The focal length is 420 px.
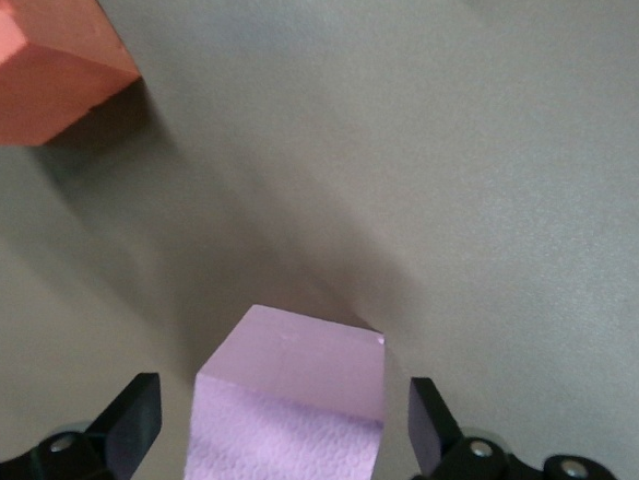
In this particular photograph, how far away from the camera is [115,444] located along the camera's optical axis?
0.117m

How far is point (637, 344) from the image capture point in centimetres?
17.4

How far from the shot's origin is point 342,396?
0.131 m

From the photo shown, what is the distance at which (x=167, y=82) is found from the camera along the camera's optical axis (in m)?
0.172

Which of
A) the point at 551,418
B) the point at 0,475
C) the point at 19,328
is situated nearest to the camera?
the point at 0,475

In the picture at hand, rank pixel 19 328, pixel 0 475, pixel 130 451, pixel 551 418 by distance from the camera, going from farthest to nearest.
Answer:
pixel 19 328 > pixel 551 418 > pixel 130 451 > pixel 0 475

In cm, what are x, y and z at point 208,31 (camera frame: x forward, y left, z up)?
(16.6, 4.4, 8.3)

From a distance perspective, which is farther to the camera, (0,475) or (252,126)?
(252,126)

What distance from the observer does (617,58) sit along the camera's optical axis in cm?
15.1

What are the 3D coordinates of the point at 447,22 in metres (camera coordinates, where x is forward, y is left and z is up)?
(0.155, -0.047, 0.080)

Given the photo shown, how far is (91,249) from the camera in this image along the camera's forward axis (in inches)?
7.65

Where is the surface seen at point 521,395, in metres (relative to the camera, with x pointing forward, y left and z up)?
(0.186, -0.088, -0.068)

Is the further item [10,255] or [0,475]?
[10,255]

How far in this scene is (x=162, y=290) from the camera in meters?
0.195

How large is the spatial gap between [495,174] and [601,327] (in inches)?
3.07

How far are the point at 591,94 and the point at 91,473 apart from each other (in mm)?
191

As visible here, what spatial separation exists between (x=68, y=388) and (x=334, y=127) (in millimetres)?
188

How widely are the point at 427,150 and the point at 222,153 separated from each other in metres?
0.084

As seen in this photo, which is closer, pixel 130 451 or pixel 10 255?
pixel 130 451

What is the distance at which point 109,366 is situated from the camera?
20.8 centimetres

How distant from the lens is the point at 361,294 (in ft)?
0.602

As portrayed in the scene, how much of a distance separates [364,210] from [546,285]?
0.264 ft

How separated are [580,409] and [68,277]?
240 mm
